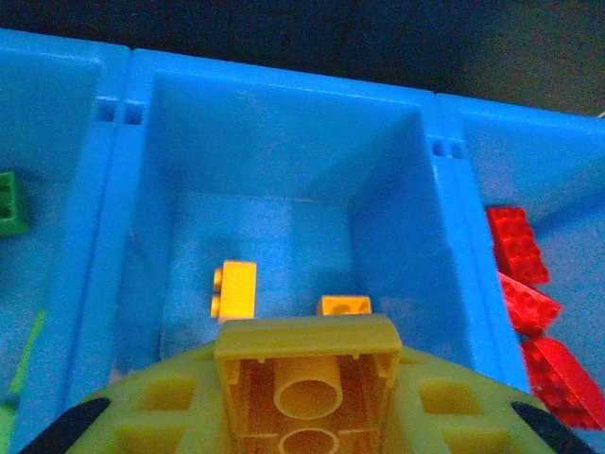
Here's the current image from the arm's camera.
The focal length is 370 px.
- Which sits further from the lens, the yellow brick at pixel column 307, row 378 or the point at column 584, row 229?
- The point at column 584, row 229.
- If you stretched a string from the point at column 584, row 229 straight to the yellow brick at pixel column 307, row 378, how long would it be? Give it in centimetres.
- 28 centimetres.
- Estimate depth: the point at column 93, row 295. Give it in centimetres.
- 12 centimetres.
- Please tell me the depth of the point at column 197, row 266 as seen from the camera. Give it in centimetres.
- 24 centimetres.
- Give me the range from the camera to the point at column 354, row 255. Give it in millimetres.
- 265 millimetres.
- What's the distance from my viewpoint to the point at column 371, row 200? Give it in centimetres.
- 24 centimetres.
